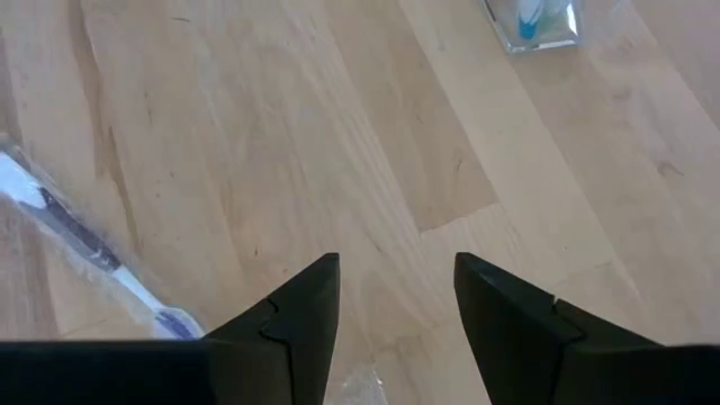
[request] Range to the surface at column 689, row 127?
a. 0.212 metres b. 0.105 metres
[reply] a
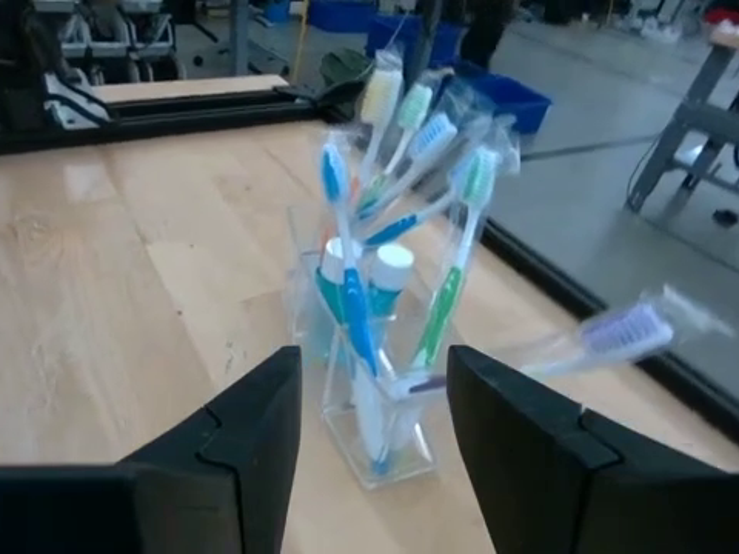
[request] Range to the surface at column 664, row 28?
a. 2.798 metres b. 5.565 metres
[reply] b
